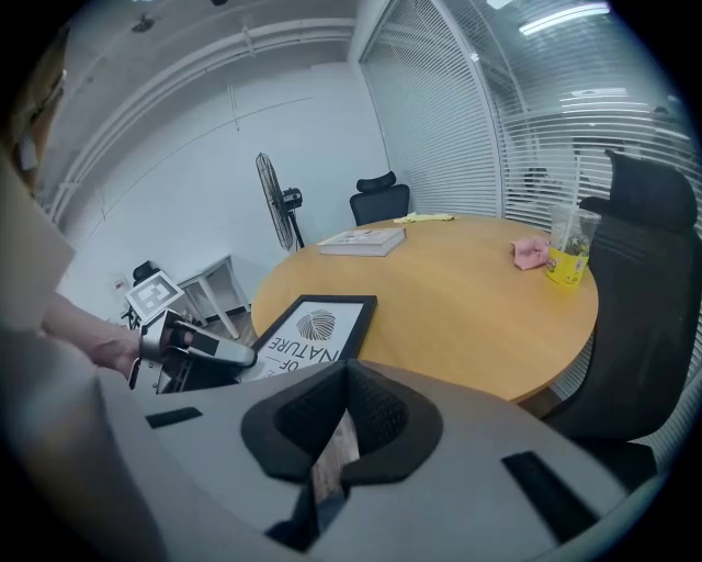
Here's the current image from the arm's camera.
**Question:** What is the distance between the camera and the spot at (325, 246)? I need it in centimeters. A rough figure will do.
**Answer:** 57

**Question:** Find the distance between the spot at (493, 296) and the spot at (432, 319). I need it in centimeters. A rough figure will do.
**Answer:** 11

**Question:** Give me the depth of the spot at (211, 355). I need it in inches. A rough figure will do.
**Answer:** 5

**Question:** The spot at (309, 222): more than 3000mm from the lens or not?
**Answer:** No

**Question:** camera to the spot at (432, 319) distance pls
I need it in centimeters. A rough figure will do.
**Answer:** 20

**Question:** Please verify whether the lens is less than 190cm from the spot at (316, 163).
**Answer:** Yes

